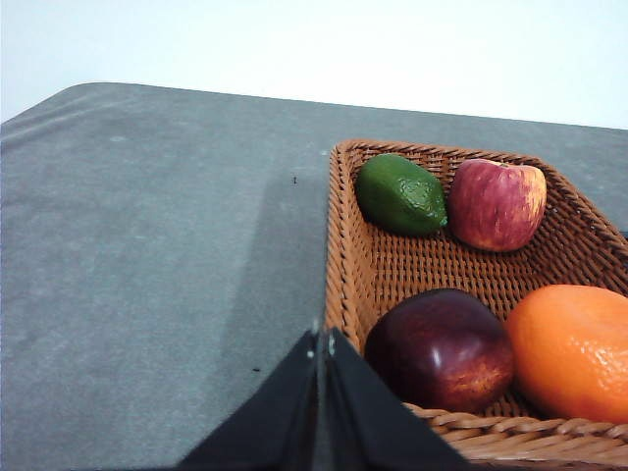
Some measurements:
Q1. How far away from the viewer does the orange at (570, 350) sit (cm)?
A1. 20.5 cm

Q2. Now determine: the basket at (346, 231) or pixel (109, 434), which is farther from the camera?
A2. The basket at (346, 231)

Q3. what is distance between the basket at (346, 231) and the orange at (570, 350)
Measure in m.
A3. 0.131 m

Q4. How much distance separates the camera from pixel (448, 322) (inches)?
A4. 8.0 in

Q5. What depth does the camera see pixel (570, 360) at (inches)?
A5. 8.0 in

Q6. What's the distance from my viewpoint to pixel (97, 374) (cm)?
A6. 24.6 cm

